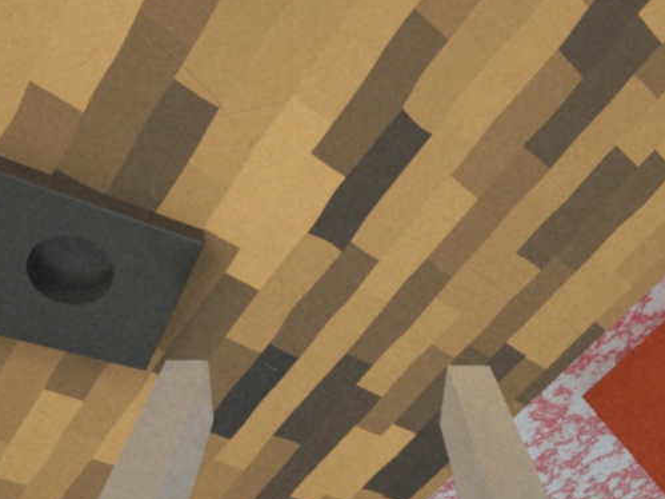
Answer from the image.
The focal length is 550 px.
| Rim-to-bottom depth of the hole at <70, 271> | 0.8 centimetres |
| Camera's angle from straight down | 31 deg |
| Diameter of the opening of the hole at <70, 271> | 2.3 centimetres |
